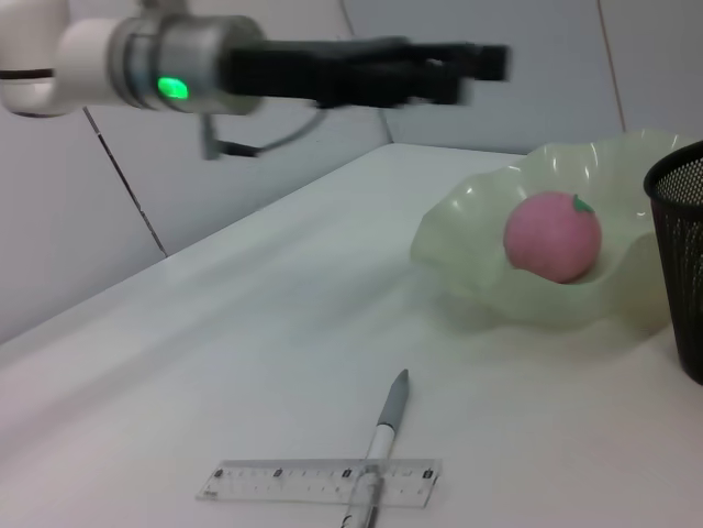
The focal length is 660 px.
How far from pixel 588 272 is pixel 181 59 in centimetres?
29.6

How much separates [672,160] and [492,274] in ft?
0.589

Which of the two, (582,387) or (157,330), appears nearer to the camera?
(582,387)

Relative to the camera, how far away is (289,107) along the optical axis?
2.875 feet

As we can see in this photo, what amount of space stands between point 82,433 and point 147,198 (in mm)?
385

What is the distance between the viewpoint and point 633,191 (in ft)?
1.638

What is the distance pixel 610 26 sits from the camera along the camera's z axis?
552mm

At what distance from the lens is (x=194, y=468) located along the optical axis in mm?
424

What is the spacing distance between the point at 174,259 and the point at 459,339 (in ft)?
1.599

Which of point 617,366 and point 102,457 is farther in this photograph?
point 102,457

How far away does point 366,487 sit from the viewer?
0.341 metres

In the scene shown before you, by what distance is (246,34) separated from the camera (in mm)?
393

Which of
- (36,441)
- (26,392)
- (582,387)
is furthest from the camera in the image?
(26,392)

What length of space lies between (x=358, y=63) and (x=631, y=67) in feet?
0.982

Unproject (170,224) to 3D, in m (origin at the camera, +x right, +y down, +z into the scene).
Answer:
(-0.240, -0.053, 0.852)

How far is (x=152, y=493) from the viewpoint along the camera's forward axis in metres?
0.416

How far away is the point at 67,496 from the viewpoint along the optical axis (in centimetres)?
44.6

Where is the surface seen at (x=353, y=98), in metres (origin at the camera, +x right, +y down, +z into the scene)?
(-0.003, -0.094, 0.373)

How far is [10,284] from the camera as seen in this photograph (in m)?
0.778

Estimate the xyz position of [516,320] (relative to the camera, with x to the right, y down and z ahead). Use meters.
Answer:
(0.104, 0.036, 0.441)

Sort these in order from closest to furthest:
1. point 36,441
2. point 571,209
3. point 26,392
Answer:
1. point 571,209
2. point 36,441
3. point 26,392

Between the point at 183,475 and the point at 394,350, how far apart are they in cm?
15.9

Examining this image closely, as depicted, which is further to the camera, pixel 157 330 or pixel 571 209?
pixel 157 330
